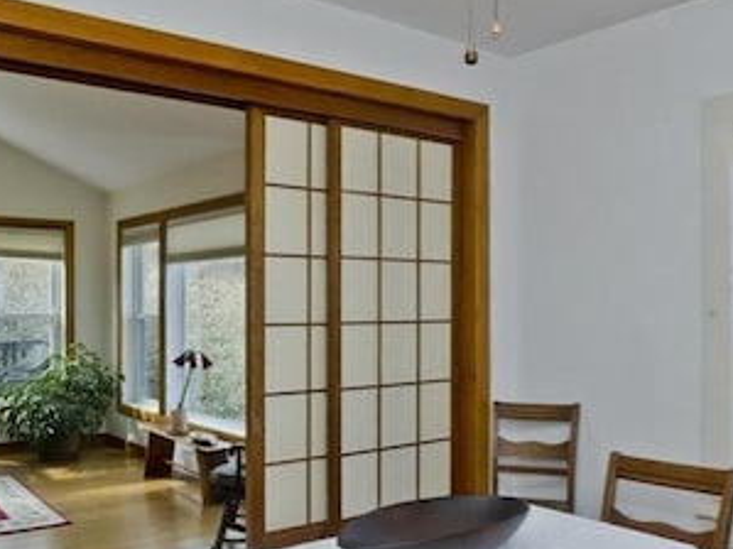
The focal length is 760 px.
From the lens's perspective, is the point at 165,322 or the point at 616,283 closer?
the point at 616,283

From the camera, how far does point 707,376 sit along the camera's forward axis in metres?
3.06

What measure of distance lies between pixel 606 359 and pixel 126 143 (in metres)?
4.58

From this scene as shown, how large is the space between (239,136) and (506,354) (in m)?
2.92

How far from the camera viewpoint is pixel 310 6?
3137mm

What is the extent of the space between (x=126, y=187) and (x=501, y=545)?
21.8ft

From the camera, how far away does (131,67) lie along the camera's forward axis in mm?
2707

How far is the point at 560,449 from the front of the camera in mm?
3409

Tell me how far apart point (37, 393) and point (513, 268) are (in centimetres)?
477

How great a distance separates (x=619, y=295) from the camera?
11.2ft

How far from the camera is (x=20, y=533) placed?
4454mm

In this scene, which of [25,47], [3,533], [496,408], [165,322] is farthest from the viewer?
[165,322]

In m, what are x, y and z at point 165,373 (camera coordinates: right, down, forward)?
(-1.82, 0.91, 6.85)

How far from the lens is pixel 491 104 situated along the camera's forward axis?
3798 millimetres

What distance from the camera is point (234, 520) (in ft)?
14.0

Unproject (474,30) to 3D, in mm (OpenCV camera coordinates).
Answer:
(475, -1064, 3471)

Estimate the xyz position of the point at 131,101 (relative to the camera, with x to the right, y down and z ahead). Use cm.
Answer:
(-166, -121, 550)

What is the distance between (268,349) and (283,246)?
0.43m

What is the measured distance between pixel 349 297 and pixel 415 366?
19.6 inches

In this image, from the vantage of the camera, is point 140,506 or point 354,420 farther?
point 140,506

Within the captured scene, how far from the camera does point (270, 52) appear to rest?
3008 millimetres

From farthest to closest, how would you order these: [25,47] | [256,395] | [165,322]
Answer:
[165,322]
[256,395]
[25,47]

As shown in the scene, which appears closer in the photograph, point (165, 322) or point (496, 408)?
point (496, 408)
